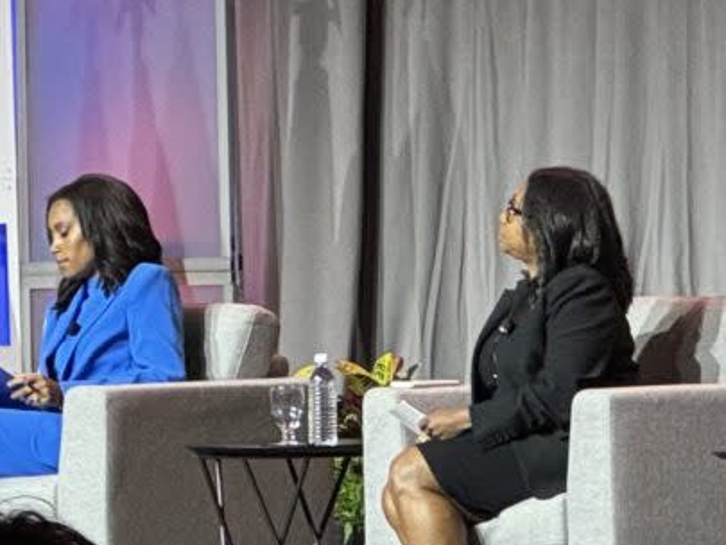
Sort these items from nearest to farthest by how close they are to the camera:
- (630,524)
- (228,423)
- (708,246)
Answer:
1. (630,524)
2. (228,423)
3. (708,246)

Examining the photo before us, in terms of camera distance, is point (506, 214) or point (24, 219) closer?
point (506, 214)

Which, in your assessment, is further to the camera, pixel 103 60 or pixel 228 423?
pixel 103 60

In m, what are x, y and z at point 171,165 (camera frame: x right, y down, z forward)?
(-0.58, -0.32, 14.80)

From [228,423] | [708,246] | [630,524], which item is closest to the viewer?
[630,524]

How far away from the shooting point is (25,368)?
1518 centimetres

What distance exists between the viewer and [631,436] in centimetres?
980

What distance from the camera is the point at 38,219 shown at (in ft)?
49.5

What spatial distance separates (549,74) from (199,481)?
287 cm

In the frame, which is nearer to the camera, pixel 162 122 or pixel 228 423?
pixel 228 423

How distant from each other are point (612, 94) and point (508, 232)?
3281mm

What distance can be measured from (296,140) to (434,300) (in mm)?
612

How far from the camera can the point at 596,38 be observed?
1393 centimetres

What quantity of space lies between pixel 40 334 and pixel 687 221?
244 centimetres

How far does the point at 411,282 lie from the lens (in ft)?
46.8

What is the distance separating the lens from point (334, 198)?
14.2m

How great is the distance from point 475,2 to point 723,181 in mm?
1034

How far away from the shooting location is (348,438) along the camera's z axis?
43.8 feet

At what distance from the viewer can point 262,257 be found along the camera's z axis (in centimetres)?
1441

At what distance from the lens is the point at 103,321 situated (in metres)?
12.1

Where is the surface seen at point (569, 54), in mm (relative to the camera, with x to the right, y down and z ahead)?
(585, -618, 13991)

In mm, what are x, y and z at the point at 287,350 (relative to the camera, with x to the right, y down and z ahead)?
(-217, 225, 14197)

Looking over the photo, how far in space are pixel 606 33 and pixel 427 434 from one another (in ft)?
10.8
